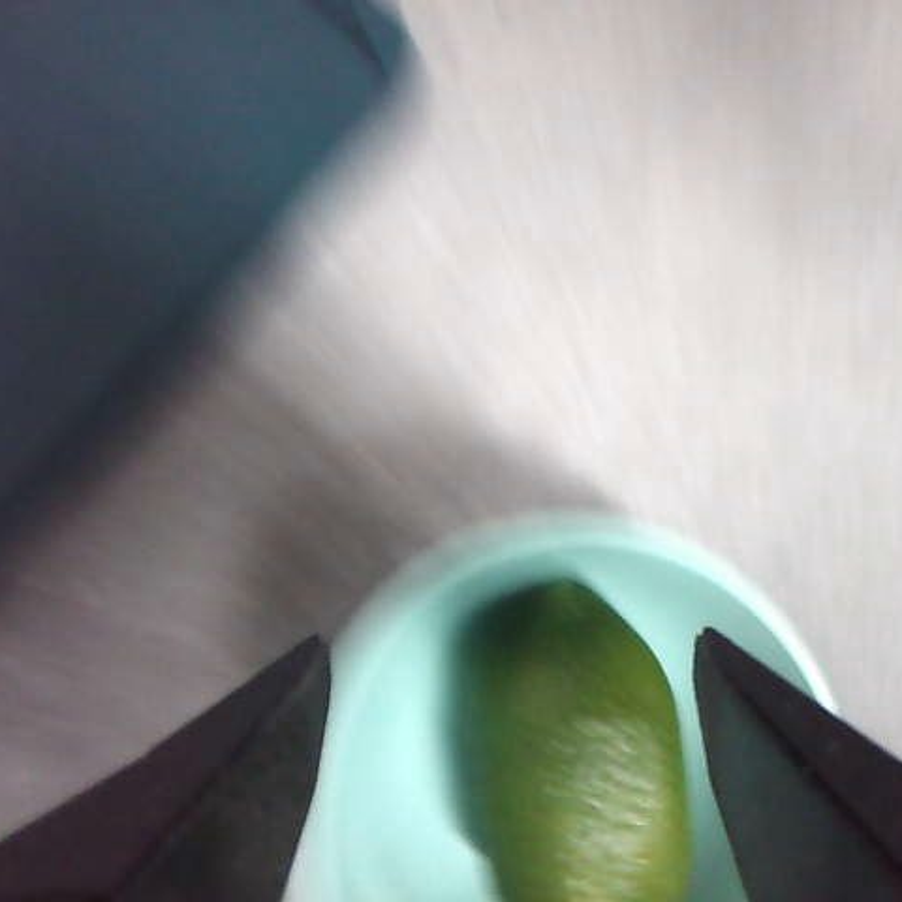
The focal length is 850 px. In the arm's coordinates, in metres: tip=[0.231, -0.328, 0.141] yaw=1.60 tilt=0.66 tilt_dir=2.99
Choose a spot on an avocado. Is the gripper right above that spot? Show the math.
Avocado: at (577, 754)
Going straight down, the gripper lands at: (470, 677)
Gap right in the image ≈ 0.022 m
Gap up in the image ≈ -0.017 m
Image right, in the arm's axes = (cos(yaw), sin(yaw)) = (cos(1.60), sin(1.60)) = (-0.029, 1.000)
Image up, in the arm's axes = (-sin(yaw), cos(yaw)) = (-1.000, -0.029)
Move = gap right × image right + gap up × image up = 0.022 × (-0.029, 1.000) + (-0.017) × (-1.000, -0.029) = (0.016, 0.022) m
Target = tip + move = (0.231, -0.328) + (0.016, 0.022) = (0.247, -0.306) m
Length of the move = √(0.016² + 0.022²) = 0.027 m
Lined up (within 0.02 m)? 0.027 ≥ 0.02, so no
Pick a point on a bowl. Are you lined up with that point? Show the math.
Bowl: at (373, 754)
Going straight down, the gripper lands at: (470, 677)
Gap right in the image ≈ -0.023 m
Gap up in the image ≈ -0.017 m
Image right, in the arm's axes = (cos(yaw), sin(yaw)) = (cos(1.60), sin(1.60)) = (-0.029, 1.000)
Image up, in the arm's axes = (-sin(yaw), cos(yaw)) = (-1.000, -0.029)
Move = gap right × image right + gap up × image up = -0.023 × (-0.029, 1.000) + (-0.017) × (-1.000, -0.029) = (0.018, -0.023) m
Target = tip + move = (0.231, -0.328) + (0.018, -0.023) = (0.249, -0.351) m
Length of the move = √(0.018² + (-0.023)²) = 0.029 m
Lined up (within 0.02 m)? 0.029 ≥ 0.02, so no
